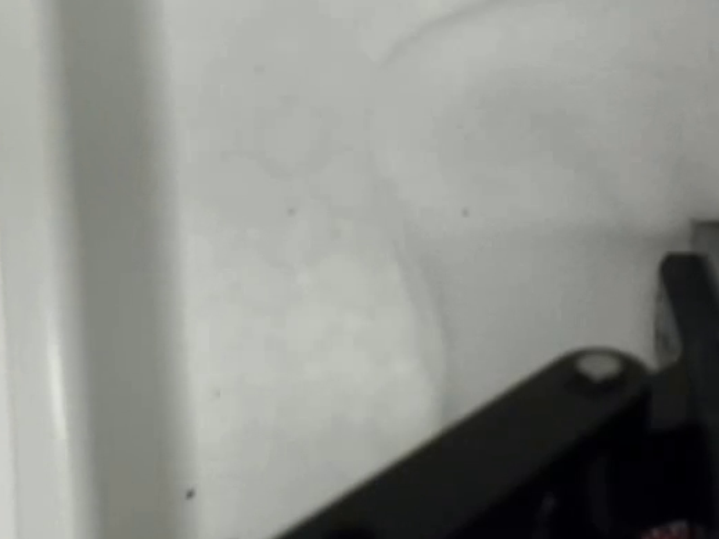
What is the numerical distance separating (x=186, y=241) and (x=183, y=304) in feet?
0.039

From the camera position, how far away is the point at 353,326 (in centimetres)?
19.3

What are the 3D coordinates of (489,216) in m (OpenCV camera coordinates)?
(0.022, -0.009, 0.171)

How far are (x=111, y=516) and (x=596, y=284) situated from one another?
0.344 feet

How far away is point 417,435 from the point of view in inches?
7.57

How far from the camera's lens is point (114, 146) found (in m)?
0.201

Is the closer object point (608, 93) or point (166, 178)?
point (608, 93)

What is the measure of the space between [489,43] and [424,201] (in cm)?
3.0

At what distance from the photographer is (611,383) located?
0.116m

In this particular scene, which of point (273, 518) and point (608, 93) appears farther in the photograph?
point (273, 518)

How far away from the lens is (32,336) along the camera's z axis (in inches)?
8.28

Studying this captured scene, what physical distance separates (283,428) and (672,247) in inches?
3.25

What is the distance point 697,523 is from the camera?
0.120m

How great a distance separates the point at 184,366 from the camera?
0.205 meters

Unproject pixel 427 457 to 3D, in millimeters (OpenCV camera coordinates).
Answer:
(7, 19, 107)

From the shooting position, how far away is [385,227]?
18.7 cm

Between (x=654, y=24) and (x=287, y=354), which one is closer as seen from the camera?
(x=654, y=24)

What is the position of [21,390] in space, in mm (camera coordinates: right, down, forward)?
(-62, 22, 211)

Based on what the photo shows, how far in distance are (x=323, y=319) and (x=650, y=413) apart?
87mm

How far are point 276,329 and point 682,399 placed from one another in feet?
0.308

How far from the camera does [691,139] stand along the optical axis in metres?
0.151
